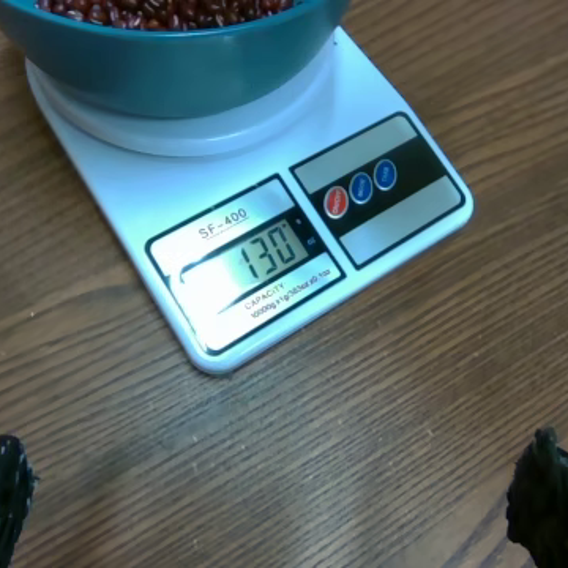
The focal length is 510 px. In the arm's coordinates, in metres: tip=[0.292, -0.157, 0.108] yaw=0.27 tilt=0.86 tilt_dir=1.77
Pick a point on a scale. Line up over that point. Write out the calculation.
Scale: at (246, 251)
Spot straight below the gripper: (250, 484)
Gap right in the image ≈ -0.006 m
Gap up in the image ≈ 0.092 m
Image right, in the arm's axes = (cos(yaw), sin(yaw)) = (cos(0.27), sin(0.27)) = (0.964, 0.267)
Image up, in the arm's axes = (-sin(yaw), cos(yaw)) = (-0.267, 0.964)
Move = gap right * image right + gap up * image up = -0.006 * (0.964, 0.267) + 0.092 * (-0.267, 0.964) = (-0.030, 0.087) m
Goal = tip + move = (0.292, -0.157) + (-0.030, 0.087) = (0.262, -0.070) m
Distance to move = sqrt((-0.030)^2 + 0.087^2) = 0.092 m
Lined up already (within 0.02 m)? 0.092 >= 0.02, so no
